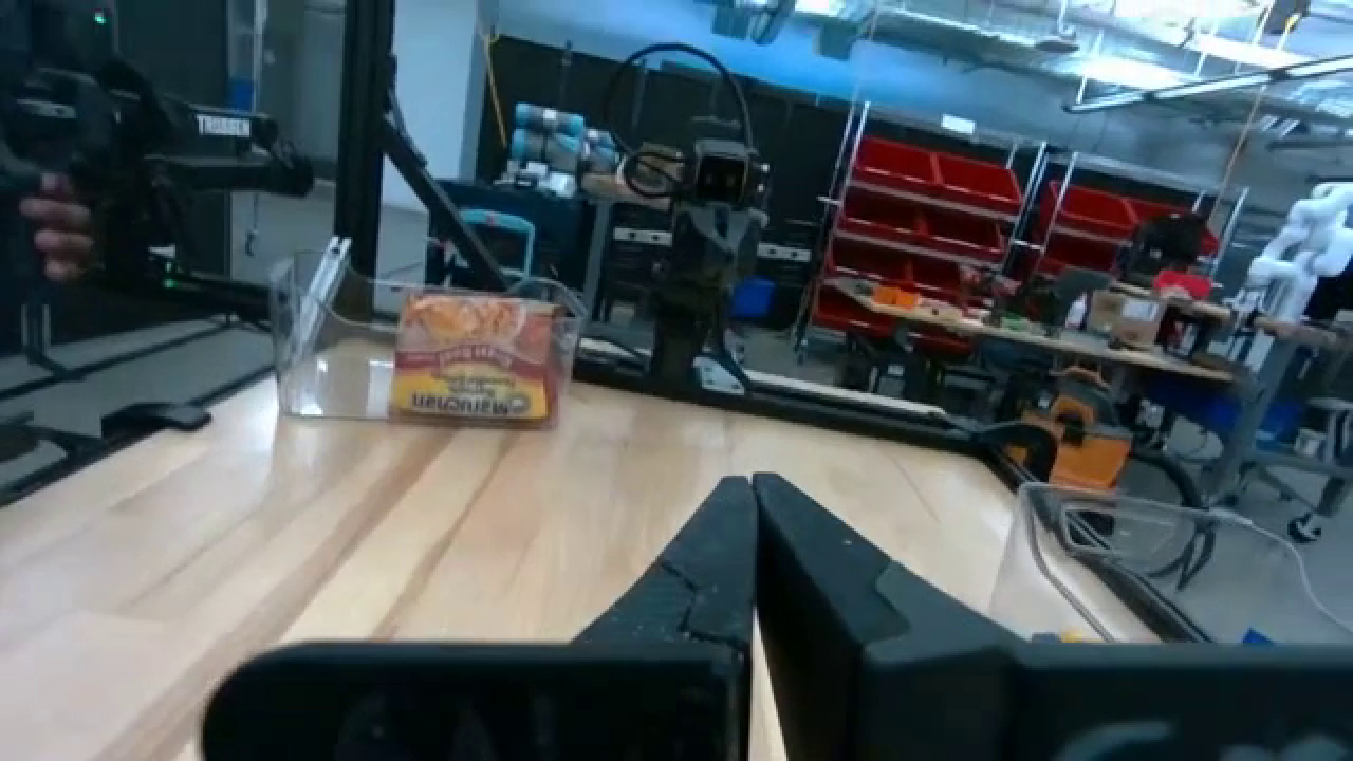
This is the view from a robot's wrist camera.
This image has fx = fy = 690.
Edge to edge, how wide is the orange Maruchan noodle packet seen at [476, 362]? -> ~131mm.
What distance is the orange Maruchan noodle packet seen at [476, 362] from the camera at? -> ~554mm.
